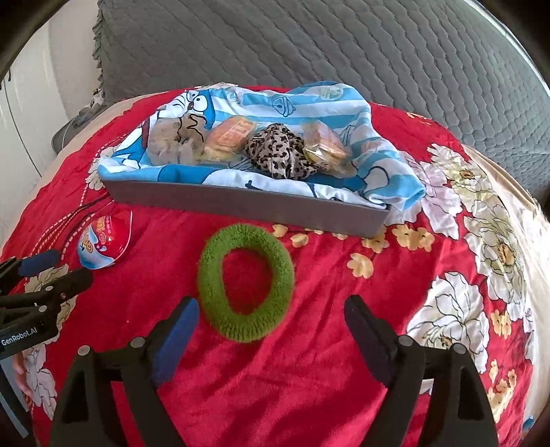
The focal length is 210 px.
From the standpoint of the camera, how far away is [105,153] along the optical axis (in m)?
0.241

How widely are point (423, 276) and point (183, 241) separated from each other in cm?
20.3

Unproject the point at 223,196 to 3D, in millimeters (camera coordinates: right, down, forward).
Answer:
(-41, -36, 167)

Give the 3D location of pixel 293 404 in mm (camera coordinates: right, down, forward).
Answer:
(12, 101, 100)

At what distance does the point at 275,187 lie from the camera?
155 mm

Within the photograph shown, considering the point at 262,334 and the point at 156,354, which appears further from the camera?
the point at 262,334

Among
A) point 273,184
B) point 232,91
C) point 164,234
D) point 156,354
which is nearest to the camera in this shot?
point 156,354

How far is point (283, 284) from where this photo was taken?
132 mm

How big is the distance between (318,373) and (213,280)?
0.092m

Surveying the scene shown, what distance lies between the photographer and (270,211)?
0.563ft

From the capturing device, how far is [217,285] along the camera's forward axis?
0.134 metres

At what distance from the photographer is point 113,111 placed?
0.395 metres

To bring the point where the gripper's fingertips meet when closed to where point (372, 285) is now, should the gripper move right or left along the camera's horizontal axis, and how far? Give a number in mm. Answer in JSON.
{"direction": "right", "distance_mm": 74}

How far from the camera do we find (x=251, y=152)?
8.22 inches

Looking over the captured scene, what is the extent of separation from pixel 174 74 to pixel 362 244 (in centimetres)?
65.3

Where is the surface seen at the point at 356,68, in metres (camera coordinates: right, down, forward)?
(0.208, -0.427, 0.365)

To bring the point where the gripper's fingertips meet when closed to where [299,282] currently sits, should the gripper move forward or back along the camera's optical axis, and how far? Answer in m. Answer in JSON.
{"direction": "forward", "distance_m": 0.021}

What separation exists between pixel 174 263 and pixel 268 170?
11.2 centimetres

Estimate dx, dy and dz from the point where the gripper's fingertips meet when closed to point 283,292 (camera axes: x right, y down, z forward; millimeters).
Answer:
(5, -4, 0)

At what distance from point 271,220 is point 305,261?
0.047m

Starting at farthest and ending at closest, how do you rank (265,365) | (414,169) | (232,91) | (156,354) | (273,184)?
1. (232,91)
2. (414,169)
3. (273,184)
4. (265,365)
5. (156,354)

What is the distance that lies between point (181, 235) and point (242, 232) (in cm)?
6.2

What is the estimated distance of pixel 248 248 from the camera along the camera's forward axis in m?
0.159

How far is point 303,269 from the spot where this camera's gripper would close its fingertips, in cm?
3.8

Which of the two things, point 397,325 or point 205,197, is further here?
point 205,197

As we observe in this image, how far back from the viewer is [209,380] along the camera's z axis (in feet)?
0.361

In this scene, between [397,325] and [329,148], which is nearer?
[397,325]
